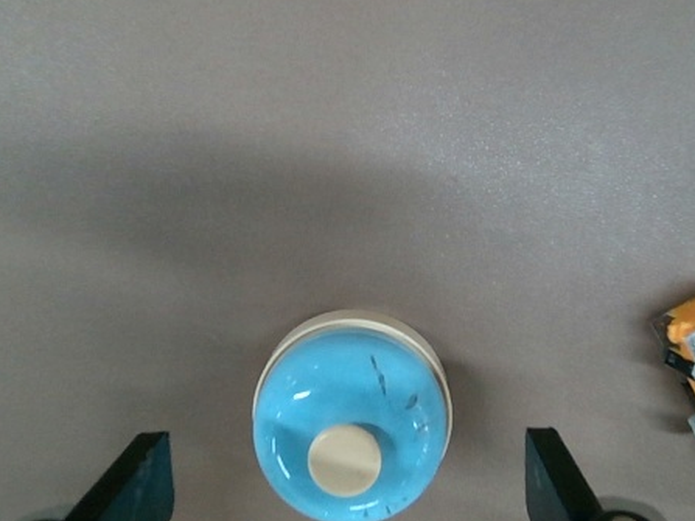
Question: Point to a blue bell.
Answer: (x=350, y=417)

